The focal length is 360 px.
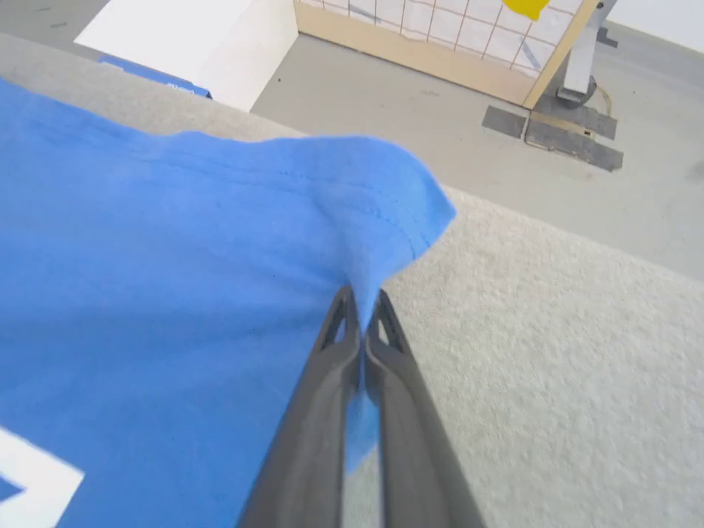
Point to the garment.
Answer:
(100,256)

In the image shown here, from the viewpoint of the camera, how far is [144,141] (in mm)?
210

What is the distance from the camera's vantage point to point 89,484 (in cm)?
14.5

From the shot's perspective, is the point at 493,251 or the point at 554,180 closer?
the point at 493,251

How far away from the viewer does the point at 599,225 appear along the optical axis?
579 millimetres

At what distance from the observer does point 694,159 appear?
0.621 m

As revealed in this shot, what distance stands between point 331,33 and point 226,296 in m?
0.688

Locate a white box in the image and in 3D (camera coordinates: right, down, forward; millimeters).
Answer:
(194, 37), at (-233, -337, 527)

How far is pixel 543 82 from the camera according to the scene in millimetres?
597

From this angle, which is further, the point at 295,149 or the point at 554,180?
the point at 554,180

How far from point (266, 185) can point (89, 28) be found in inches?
23.84

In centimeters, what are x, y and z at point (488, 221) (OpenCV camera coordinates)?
(8.0, -2.5, 21.2)

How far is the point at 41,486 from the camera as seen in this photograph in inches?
5.69

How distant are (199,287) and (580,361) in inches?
7.39

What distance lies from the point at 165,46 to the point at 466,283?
57.9 centimetres

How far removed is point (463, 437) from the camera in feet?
0.524

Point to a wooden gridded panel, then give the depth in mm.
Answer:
(452, 30), 584 mm

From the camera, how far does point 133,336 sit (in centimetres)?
16.6

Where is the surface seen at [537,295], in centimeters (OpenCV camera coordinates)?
(9.7, 1.7, 19.0)

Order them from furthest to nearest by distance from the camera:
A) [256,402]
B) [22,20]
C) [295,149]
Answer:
[22,20], [295,149], [256,402]
